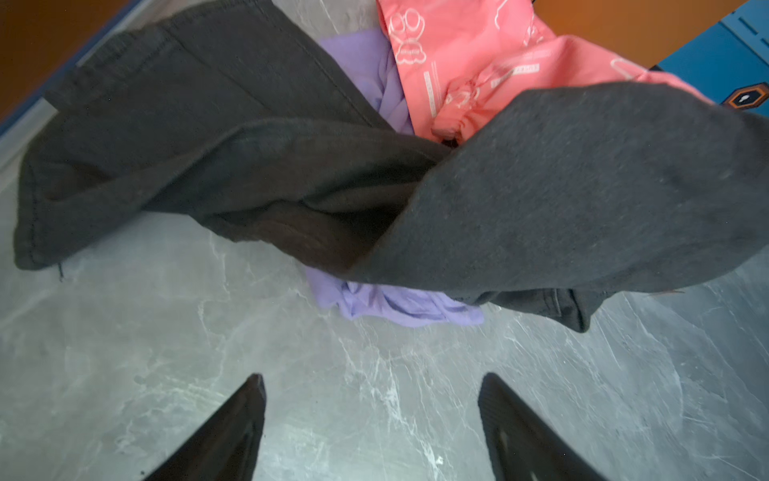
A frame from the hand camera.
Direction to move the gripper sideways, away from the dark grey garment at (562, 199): left.
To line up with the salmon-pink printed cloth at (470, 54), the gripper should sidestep right.
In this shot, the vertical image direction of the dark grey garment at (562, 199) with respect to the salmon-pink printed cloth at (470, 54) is down.
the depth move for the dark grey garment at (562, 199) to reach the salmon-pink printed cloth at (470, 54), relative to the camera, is farther
